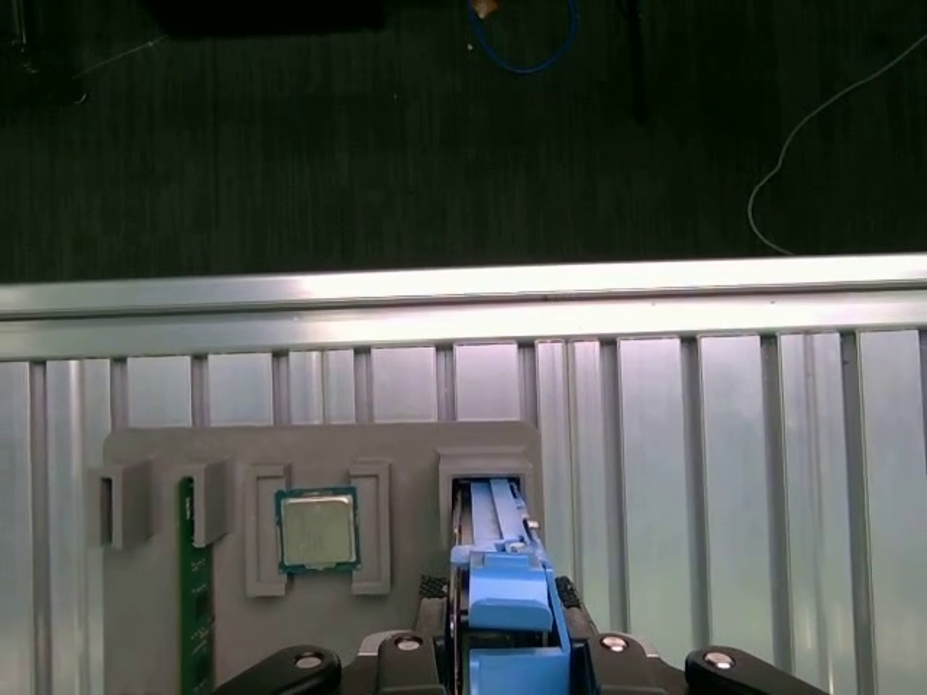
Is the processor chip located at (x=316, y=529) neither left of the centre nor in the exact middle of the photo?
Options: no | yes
no
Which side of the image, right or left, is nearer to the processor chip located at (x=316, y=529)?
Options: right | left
left
